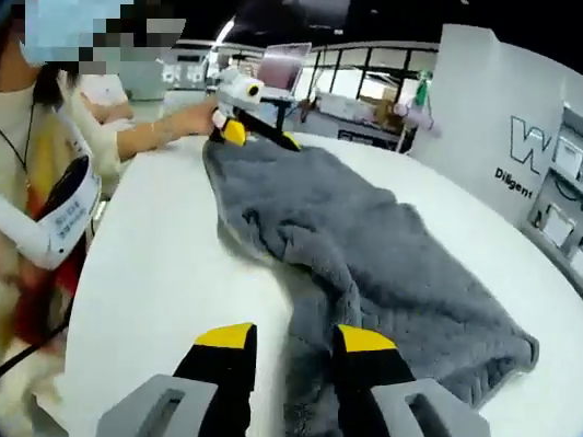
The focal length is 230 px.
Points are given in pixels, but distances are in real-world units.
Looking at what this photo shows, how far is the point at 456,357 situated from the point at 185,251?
10.14 inches

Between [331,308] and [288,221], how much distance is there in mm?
103

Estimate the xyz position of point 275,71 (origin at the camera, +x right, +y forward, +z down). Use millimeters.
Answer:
(-71, 868, -643)

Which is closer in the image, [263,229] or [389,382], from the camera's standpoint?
[389,382]

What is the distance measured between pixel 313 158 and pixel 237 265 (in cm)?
36.0

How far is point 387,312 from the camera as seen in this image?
0.176m

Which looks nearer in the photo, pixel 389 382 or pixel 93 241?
pixel 389 382

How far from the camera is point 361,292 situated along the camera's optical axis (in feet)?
0.636

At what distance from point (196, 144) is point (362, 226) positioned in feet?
1.353

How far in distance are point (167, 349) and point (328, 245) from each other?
0.506 ft

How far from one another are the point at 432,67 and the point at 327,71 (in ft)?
9.740

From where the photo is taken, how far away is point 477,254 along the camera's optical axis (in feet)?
1.033

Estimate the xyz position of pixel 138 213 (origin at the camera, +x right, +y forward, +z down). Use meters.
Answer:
(-0.174, 0.222, -0.007)

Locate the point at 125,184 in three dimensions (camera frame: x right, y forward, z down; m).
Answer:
(-0.238, 0.268, -0.050)

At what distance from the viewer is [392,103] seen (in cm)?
247.2

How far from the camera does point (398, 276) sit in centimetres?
21.3

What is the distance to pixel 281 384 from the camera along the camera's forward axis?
0.111 meters

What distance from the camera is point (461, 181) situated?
211.2cm

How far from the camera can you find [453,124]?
6.696ft

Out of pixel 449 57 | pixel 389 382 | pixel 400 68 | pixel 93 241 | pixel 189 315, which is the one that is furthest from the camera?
pixel 400 68

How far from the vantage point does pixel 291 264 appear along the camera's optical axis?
208mm

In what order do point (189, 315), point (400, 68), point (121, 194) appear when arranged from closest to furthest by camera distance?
point (189, 315) → point (121, 194) → point (400, 68)
